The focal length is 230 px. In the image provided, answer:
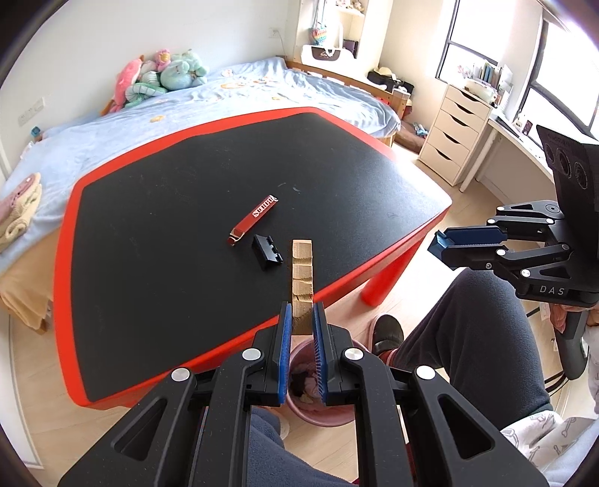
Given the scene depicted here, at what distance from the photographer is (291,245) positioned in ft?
0.93

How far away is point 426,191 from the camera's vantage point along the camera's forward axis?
1.313ft

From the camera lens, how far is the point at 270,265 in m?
0.26

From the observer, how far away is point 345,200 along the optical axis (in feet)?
1.14

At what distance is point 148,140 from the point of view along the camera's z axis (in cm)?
55.1

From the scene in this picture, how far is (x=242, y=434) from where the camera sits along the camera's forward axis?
46 millimetres

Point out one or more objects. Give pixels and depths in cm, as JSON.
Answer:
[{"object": "tan notched strip", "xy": [301, 277], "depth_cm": 13.2}, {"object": "red wrapper", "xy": [254, 220], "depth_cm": 28.5}]

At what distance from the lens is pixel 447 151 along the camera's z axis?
1.25 metres

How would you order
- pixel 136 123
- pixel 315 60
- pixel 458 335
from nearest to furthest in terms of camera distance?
pixel 458 335 < pixel 136 123 < pixel 315 60

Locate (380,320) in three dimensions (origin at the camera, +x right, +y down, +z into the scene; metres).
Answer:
(0.252, 0.215, 0.688)

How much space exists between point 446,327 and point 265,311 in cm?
29.5

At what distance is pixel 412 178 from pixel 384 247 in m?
0.22

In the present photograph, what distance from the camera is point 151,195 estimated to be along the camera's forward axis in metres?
0.32

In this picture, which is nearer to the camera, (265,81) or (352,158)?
(352,158)

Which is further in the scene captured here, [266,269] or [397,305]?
[397,305]

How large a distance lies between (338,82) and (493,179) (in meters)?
1.52

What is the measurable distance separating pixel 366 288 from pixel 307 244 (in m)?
0.65

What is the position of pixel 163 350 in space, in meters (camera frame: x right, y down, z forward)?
(-0.142, 0.099, 0.189)
